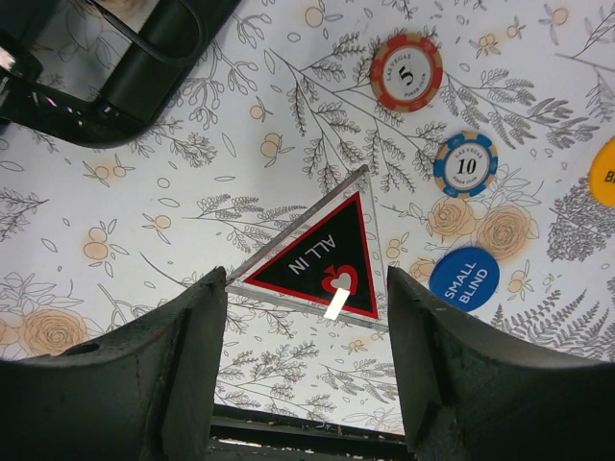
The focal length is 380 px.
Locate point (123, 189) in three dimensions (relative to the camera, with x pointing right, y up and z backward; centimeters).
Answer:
(-10.3, 2.3, -20.4)

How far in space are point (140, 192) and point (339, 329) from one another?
0.152 metres

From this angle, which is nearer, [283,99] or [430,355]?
[430,355]

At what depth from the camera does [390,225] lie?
0.766ft

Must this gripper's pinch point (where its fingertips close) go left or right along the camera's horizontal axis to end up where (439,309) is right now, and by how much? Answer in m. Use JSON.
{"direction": "right", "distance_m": 0.036}

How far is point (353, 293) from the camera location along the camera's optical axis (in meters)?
0.158

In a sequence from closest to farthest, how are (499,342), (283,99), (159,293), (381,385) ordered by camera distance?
(499,342), (283,99), (159,293), (381,385)

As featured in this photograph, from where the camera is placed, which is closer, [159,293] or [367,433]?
[159,293]

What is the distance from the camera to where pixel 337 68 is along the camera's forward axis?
197mm

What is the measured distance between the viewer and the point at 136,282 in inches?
8.84

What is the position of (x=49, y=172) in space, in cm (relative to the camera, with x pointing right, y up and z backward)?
(-13.9, 3.1, -19.6)

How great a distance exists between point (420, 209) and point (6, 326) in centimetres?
26.0

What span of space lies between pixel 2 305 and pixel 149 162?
12.5cm

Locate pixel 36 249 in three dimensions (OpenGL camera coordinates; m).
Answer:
(-0.156, -0.010, -0.209)

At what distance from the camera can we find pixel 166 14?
0.516 feet

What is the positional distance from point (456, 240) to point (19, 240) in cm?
25.9

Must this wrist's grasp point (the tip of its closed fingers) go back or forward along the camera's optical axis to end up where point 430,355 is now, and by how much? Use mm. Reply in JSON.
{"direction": "back", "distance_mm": 55}

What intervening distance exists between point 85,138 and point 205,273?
0.319 feet

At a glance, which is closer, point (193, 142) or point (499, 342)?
point (499, 342)

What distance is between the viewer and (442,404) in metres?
0.086

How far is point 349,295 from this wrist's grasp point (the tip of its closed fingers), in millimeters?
21

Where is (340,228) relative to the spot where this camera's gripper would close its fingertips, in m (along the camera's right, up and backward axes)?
(0.013, 0.021, 0.004)

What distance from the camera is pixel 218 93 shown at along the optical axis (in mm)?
193

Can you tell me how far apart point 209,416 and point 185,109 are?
14.7 centimetres

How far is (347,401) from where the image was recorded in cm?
28.1

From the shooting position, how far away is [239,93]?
0.639 feet

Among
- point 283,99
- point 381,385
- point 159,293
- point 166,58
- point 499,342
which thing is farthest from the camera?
point 381,385
